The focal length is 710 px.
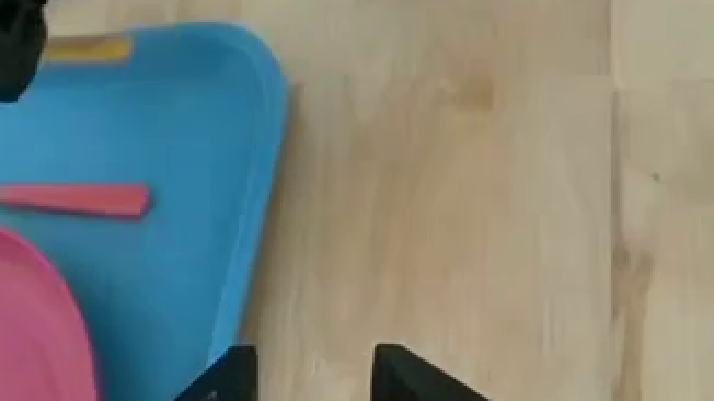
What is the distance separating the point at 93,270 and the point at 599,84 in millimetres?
247

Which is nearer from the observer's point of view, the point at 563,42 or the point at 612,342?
the point at 612,342

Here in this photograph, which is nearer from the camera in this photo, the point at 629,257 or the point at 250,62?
the point at 629,257

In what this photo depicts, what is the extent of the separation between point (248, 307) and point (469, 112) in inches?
5.11

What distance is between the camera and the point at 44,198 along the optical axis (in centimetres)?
36.6

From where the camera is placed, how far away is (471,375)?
27.2cm

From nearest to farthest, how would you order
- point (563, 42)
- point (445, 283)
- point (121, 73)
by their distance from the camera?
point (445, 283) < point (563, 42) < point (121, 73)

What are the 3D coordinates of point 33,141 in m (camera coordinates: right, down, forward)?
(-0.191, -0.036, 0.400)

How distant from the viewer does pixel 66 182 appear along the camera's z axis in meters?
0.369

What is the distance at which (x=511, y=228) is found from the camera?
0.295 metres

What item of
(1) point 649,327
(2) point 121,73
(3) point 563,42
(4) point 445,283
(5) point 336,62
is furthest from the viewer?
(2) point 121,73

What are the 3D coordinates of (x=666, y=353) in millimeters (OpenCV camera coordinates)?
(105, 53, 258)

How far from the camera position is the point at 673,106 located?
30.1 cm

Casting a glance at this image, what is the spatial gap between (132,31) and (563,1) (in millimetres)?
219

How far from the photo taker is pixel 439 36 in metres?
0.351

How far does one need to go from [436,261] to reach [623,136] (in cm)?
8.7

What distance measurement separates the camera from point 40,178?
38.5 centimetres

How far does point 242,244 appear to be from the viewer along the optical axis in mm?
299

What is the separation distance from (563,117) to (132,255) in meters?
0.207

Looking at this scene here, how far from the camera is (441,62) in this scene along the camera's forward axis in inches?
13.55

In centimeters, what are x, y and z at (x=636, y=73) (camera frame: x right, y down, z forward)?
(11.1, -5.1, 31.3)

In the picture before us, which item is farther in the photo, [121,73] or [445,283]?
[121,73]

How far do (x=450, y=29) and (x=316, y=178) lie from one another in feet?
0.310
